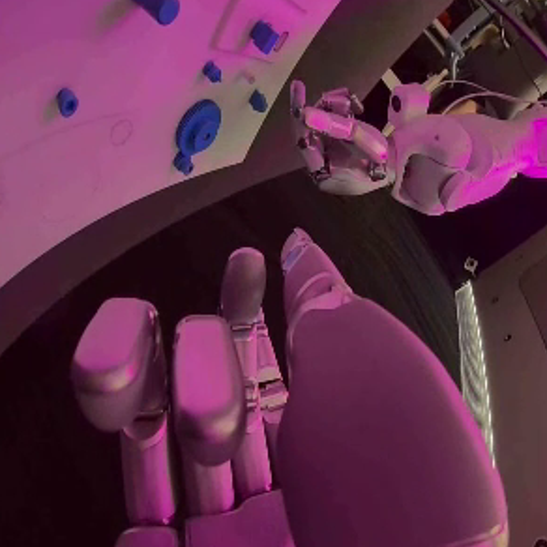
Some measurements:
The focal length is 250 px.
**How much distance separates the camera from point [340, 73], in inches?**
18

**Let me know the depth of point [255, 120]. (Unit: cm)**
39

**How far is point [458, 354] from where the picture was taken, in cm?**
167

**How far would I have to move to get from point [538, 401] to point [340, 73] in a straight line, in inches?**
66

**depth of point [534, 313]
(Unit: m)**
1.23

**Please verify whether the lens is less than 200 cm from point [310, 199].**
Yep.

